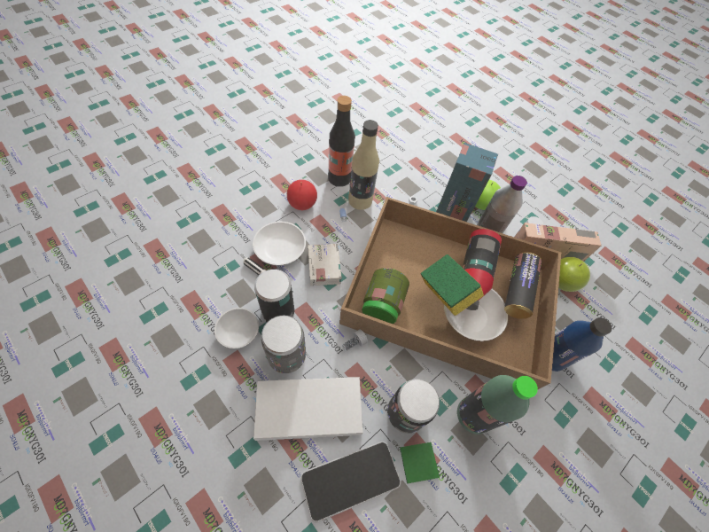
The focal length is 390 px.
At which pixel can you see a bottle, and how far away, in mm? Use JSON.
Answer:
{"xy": [496, 403], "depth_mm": 587}

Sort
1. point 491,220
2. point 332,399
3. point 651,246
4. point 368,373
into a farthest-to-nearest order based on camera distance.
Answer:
point 651,246 → point 491,220 → point 368,373 → point 332,399

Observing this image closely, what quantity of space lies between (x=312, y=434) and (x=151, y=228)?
1.906ft

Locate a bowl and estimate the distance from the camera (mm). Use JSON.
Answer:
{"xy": [237, 327], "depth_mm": 781}

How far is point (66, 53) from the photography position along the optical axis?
1.18 metres

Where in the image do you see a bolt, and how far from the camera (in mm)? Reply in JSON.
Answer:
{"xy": [356, 340], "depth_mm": 768}

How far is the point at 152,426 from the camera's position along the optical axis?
0.68 meters

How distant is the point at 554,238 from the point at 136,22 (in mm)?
1444

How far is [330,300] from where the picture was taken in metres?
0.83

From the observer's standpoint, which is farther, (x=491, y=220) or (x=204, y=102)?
(x=204, y=102)

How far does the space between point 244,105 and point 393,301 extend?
2.487 feet

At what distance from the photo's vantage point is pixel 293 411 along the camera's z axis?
0.69 m

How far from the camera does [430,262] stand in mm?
897

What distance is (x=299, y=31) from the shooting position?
1340mm

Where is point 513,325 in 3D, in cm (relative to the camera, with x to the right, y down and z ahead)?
(33.8, 12.7, 83.1)

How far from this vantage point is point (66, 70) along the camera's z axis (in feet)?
3.75

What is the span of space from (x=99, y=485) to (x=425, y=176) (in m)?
0.93

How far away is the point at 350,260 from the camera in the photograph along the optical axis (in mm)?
887

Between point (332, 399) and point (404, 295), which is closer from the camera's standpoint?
point (332, 399)

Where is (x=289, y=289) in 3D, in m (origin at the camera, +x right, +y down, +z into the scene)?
(-0.117, 0.042, 0.705)
